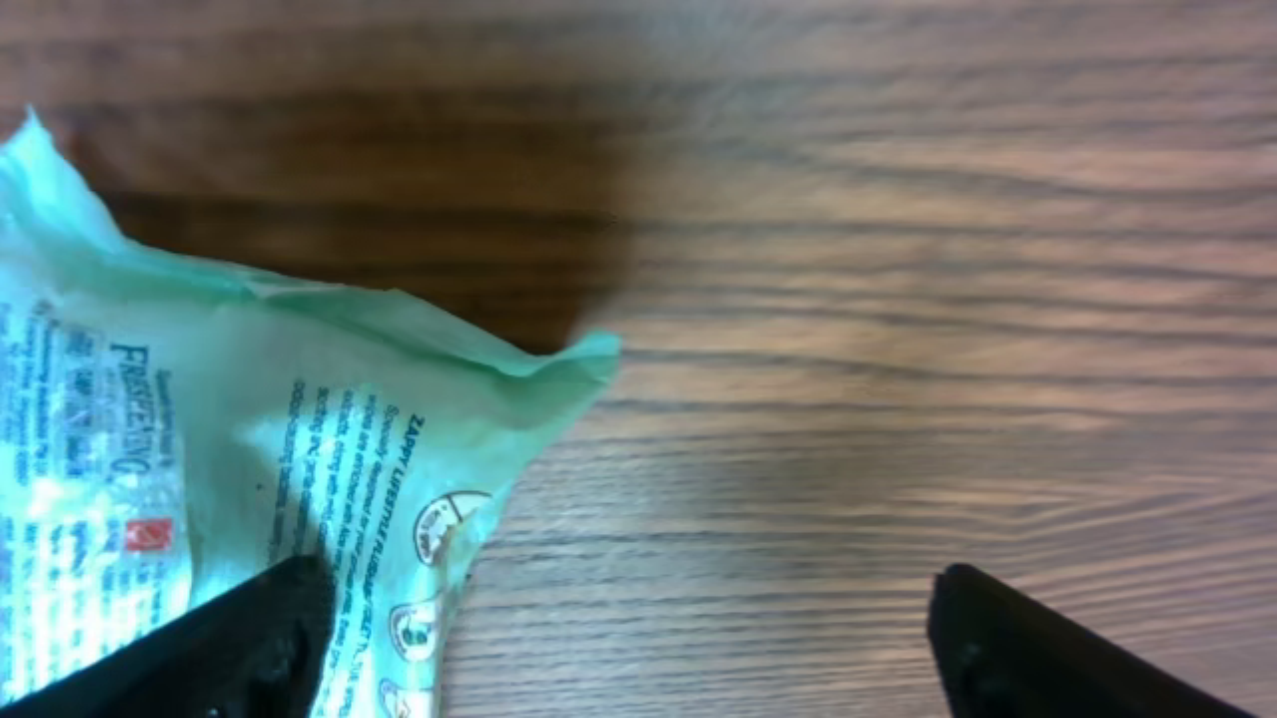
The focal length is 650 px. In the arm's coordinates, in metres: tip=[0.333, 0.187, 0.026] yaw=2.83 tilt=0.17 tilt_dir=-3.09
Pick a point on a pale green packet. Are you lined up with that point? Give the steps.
Pale green packet: pixel (300, 407)
Spot straight below the gripper: (608, 485)
Gap right in the picture: about -0.043 m
Gap up in the picture: about 0.029 m
Picture right, in the arm's axes = (cos(yaw), sin(yaw)) = (cos(2.83), sin(2.83)) = (-0.952, 0.307)
Picture up, in the arm's axes = (-sin(yaw), cos(yaw)) = (-0.307, -0.952)
Move = gap right * picture right + gap up * picture up = -0.043 * (-0.952, 0.307) + 0.029 * (-0.307, -0.952) = (0.032, -0.041) m
Target = tip + move = (0.333, 0.187) + (0.032, -0.041) = (0.365, 0.146) m
Length of the move = sqrt(0.032^2 + (-0.041)^2) = 0.052 m
Lined up (within 0.02 m)? 0.052 >= 0.02, so no
